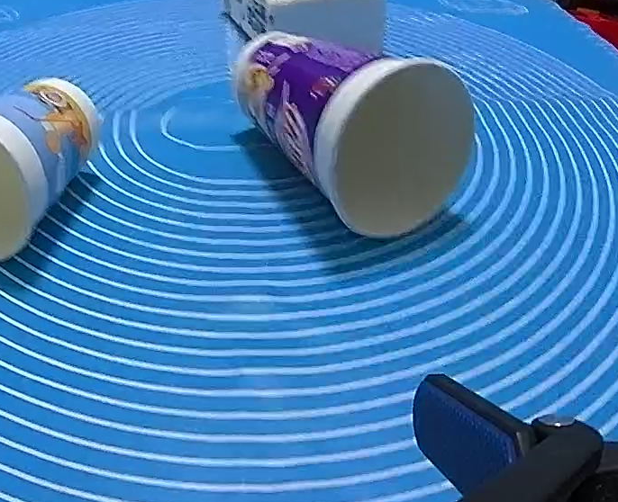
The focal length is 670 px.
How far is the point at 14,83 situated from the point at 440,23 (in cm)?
34.8

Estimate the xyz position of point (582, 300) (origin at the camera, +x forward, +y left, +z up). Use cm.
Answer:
(27.5, -11.9, -2.2)

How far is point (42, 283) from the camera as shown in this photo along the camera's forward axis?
266mm

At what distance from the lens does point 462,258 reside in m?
0.29

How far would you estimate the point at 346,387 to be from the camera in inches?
9.22

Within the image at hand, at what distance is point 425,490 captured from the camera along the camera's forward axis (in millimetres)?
201

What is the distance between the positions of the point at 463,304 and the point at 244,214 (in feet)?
0.36

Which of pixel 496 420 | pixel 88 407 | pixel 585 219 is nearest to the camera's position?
pixel 496 420

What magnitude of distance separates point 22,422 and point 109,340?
4.8 cm

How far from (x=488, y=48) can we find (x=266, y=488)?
0.42m

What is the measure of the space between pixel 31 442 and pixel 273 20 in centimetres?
32.8

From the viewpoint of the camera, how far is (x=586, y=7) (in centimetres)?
125.0

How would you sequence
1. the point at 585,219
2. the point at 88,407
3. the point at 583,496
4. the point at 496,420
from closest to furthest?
1. the point at 583,496
2. the point at 496,420
3. the point at 88,407
4. the point at 585,219

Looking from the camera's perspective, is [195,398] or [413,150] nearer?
[195,398]

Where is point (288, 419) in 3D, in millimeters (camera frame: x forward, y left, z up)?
(221, 6, -56)

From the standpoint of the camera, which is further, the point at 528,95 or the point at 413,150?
the point at 528,95

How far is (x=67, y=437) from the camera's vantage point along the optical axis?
0.21 m

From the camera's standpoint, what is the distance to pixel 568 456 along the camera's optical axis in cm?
8.7

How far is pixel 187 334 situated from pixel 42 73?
0.938 ft

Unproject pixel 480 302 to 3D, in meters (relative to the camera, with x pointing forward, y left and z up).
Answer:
(0.273, -0.072, -0.022)

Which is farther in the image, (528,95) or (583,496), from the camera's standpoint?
(528,95)

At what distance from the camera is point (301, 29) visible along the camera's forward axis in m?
0.45

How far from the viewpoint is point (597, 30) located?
105.9 cm
